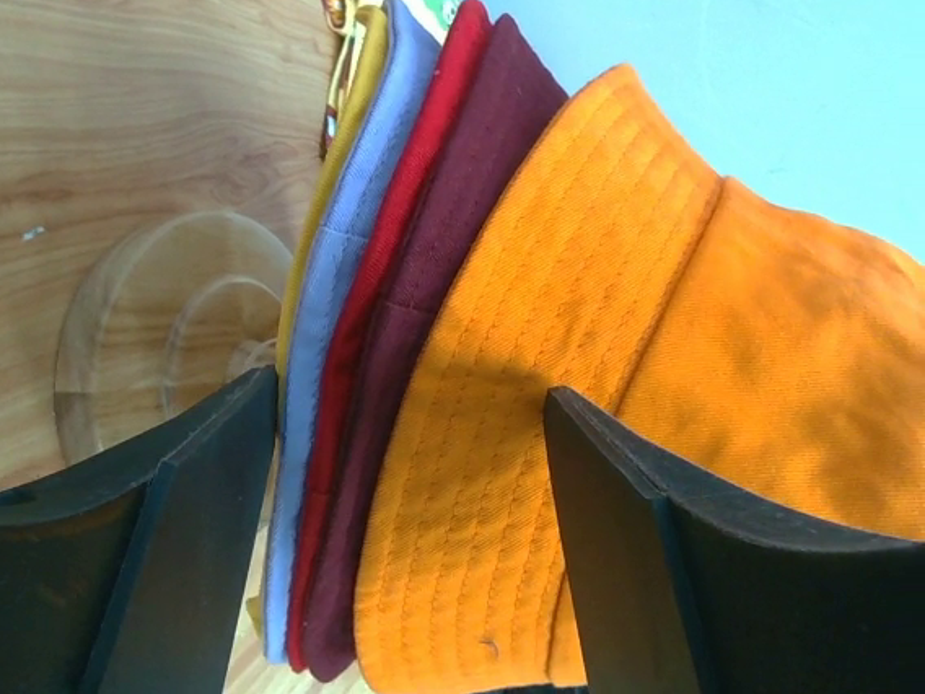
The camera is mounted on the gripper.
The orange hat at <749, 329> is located 0.083 meters from the end effector's fingertips.
